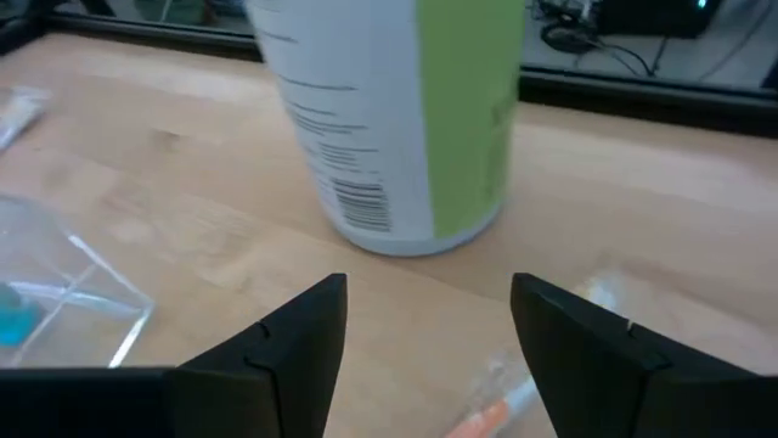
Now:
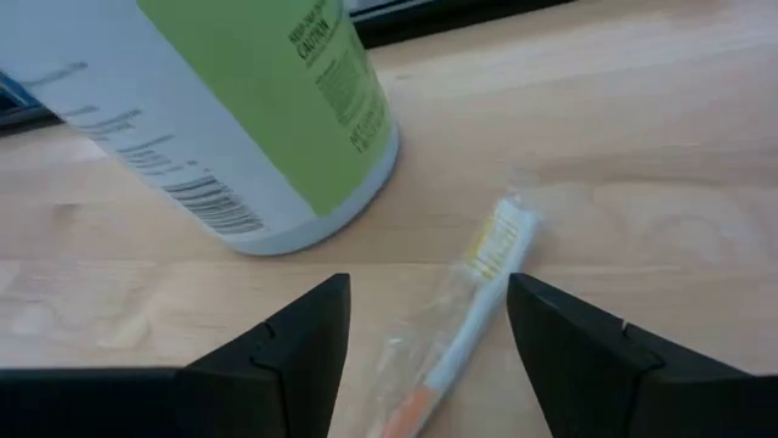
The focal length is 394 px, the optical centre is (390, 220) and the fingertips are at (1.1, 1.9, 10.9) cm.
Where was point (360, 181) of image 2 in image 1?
[474, 222]
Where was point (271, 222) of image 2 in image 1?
[397, 230]
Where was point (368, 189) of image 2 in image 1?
[476, 229]
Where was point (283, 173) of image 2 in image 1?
[431, 200]
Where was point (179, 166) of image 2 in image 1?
[360, 170]
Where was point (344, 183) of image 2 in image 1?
[464, 220]
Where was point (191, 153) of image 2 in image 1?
[378, 166]
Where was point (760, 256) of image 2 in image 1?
out of view
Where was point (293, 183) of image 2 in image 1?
[433, 209]
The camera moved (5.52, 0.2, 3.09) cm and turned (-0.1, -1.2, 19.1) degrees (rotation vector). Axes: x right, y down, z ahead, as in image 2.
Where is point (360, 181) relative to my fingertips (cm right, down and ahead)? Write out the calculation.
Match in image 1: (474, 222)
Lens distortion: small
Corrected for the turn = (474, 222) rotated by (0.1, 1.2, -19.1) degrees = (478, 192)
Parallax in x = 478 - 360 = 118 px
Pixels from centre = 478 - 390 = 88 px
Depth = (focal length * move right - pixels from centre * move ahead) / parallax = (394 * 5.52 - 88 * 3.09) / 118 = (2174.88 - 271.92) / 118 = 1902.96 / 118 = 16.1 cm
Right of the camera = (x - centre x) * depth / focal length = (360 - 390) * 16.1 / 394 = -1.2 cm
Down from the camera = (y - centre y) * depth / focal length = (181 - 220) * 16.1 / 394 = -1.6 cm
From the fingertips = (right, down, depth) - fingertips = (-1.2, -1.6, 16.1) - (1.1, 1.9, 10.9) = (-2.3, -3.5, 5.2) cm
Between the fingers? no
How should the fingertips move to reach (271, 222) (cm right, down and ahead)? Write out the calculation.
Match in image 1: (397, 230)
Lens distortion: small
Corrected for the turn = (397, 230) rotated by (0.1, 1.2, -19.1) degrees = (408, 225)
Parallax in x = 408 - 271 = 137 px
Pixels from centre = 408 - 390 = 18 px
Depth = (focal length * move right - pixels from centre * move ahead) / parallax = (394 * 5.52 - 18 * 3.09) / 137 = (2174.88 - 55.62) / 137 = 2119.26 / 137 = 15.5 cm
Right of the camera = (x - centre x) * depth / focal length = (271 - 390) * 15.5 / 394 = -4.7 cm
Down from the camera = (y - centre y) * depth / focal length = (222 - 220) * 15.5 / 394 = 0.1 cm
From the fingertips = (right, down, depth) - fingertips = (-4.7, 0.1, 15.5) - (1.1, 1.9, 10.9) = (-5.8, -1.8, 4.6) cm
Between the fingers? no
